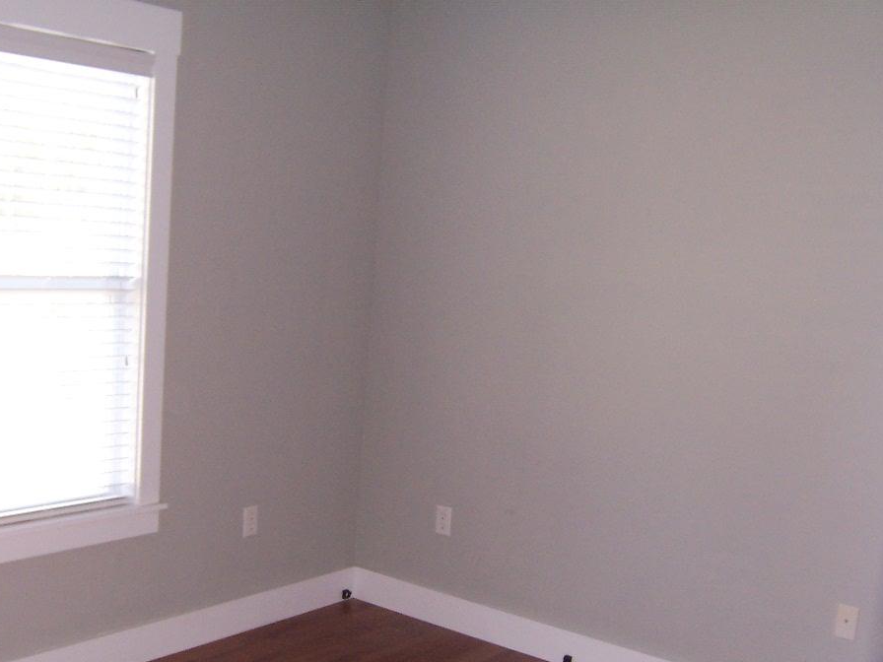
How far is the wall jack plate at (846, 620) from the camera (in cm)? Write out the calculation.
Endpoints: (849, 605), (843, 640)
Real span ≈ 11.2 cm
Span in the image = √((849 - 843)² + (640 - 605)²) = 36 px
Focal length ≈ 1130 px
Distance = focal length × real span / span in the image = 1130 × 11.2 / 36 = 351.6 cm
